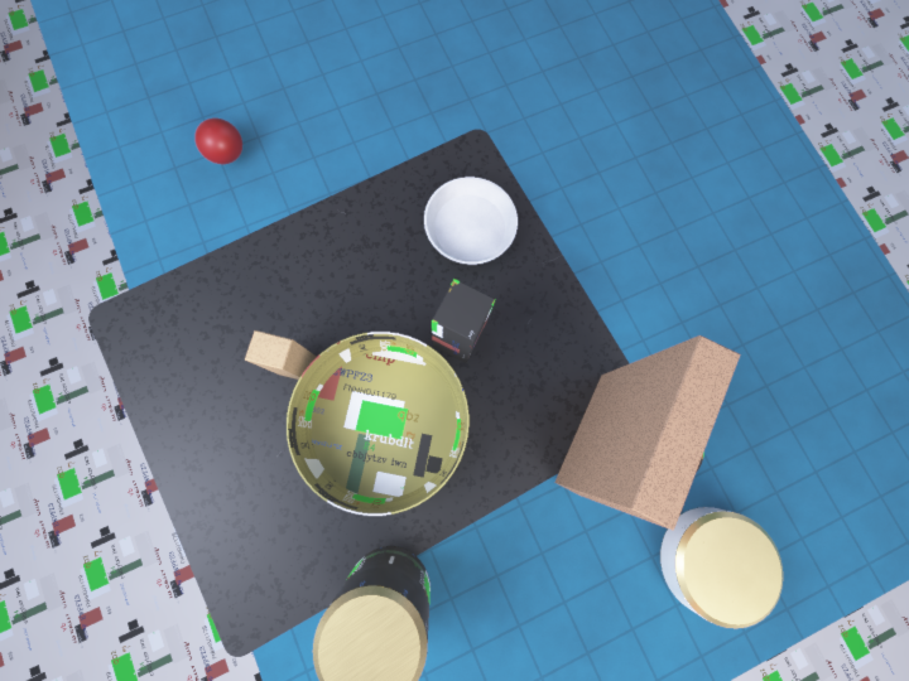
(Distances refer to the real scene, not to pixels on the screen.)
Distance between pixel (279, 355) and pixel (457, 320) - 131 mm
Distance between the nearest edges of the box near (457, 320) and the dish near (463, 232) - 41 mm
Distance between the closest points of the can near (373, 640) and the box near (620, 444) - 128 mm
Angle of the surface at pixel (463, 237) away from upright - 90 degrees
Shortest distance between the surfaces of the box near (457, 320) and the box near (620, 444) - 113 mm
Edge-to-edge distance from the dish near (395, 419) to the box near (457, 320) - 10 mm
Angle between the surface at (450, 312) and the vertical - 90 degrees
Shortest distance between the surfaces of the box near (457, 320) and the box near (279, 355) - 102 mm
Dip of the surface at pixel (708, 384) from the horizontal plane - 0 degrees
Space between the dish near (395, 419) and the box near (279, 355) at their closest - 5 mm
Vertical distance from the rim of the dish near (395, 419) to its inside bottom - 44 mm
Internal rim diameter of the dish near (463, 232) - 81 mm
